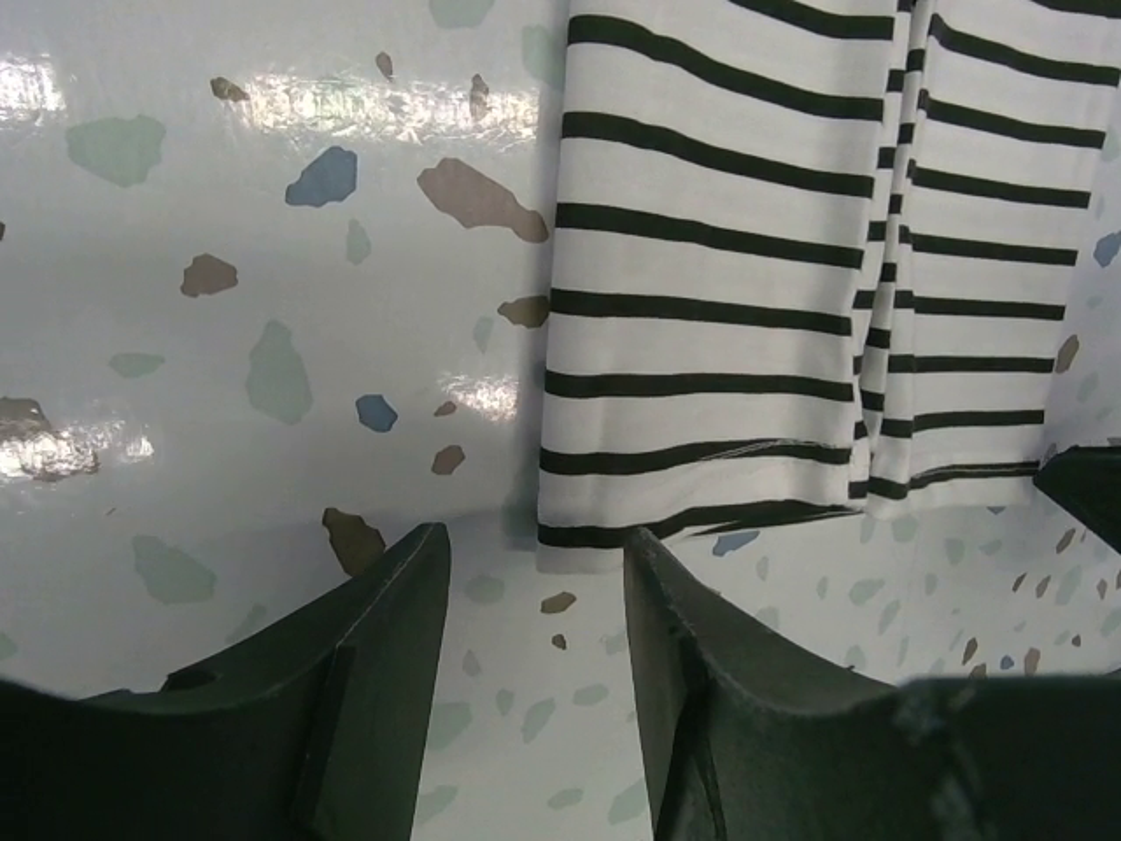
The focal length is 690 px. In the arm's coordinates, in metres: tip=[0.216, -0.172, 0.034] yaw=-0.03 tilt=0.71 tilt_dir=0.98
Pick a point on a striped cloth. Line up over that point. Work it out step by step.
Striped cloth: pixel (824, 200)
Going straight down, the gripper lands at: (496, 501)
Gap right in the image ≈ 0.092 m
Gap up in the image ≈ 0.075 m
Image right, in the arm's axes = (cos(yaw), sin(yaw)) = (cos(-0.03), sin(-0.03)) = (1.000, -0.030)
Image up, in the arm's axes = (-sin(yaw), cos(yaw)) = (0.030, 1.000)
Move = gap right · image right + gap up · image up = 0.092 · (1.000, -0.030) + 0.075 · (0.030, 1.000) = (0.094, 0.072) m
Goal = tip + move = (0.216, -0.172) + (0.094, 0.072) = (0.310, -0.100) m
Length of the move = √(0.094² + 0.072²) = 0.118 m
Lined up before moving (within 0.02 m)? 0.118 ≥ 0.02, so no
